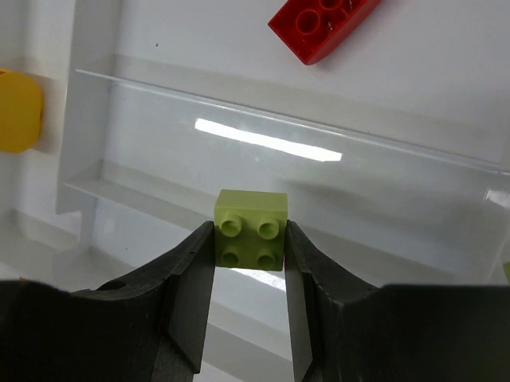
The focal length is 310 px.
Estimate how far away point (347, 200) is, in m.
0.189
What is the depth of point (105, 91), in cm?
23.3
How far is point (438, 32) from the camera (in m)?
0.162
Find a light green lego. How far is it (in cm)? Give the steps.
Location: (250, 218)
Opposite edges: (246, 268), (252, 191)
Size in pixels = √((252 − 246)² + (268 − 191)²) = 77 px
Physical size ≈ 3.6 cm
Distance from the camera = focal length × physical size ÷ size in pixels = 310 × 3.6 ÷ 77 = 14.5 cm
